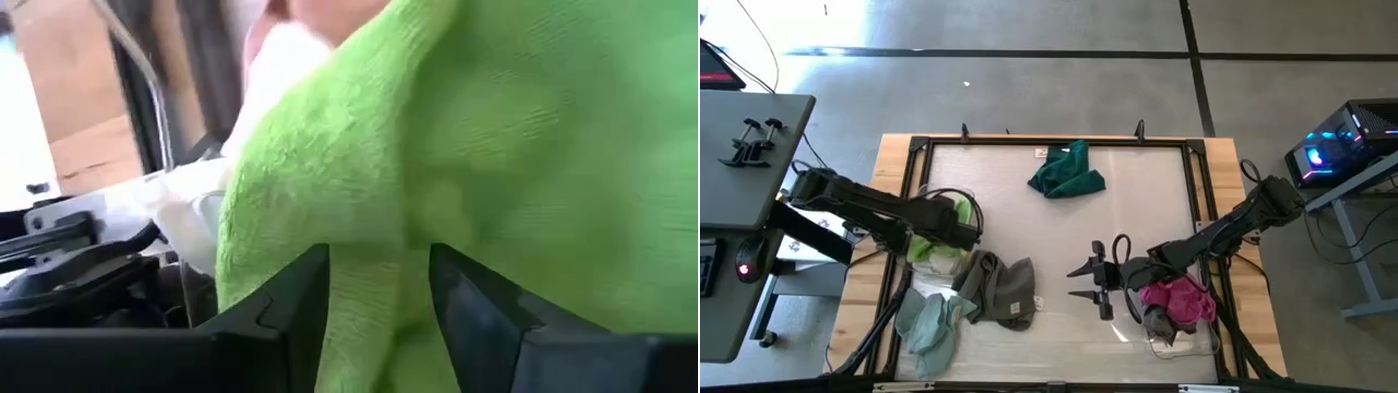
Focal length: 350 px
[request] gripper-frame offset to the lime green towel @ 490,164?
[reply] The move is 3.6 centimetres to the right, 2.6 centimetres up and 1.7 centimetres forward.
